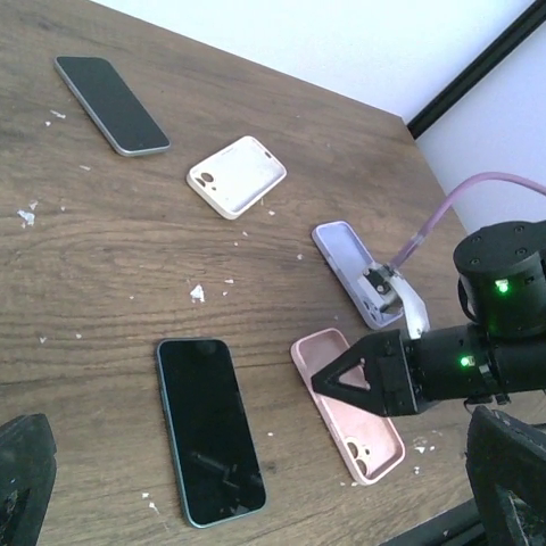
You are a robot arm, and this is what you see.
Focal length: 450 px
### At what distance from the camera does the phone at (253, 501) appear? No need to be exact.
Looking through the camera, the phone at (253, 501) is about 349 mm away.

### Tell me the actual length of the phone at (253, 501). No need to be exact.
Judging from the image, the phone at (253, 501) is about 146 mm long.

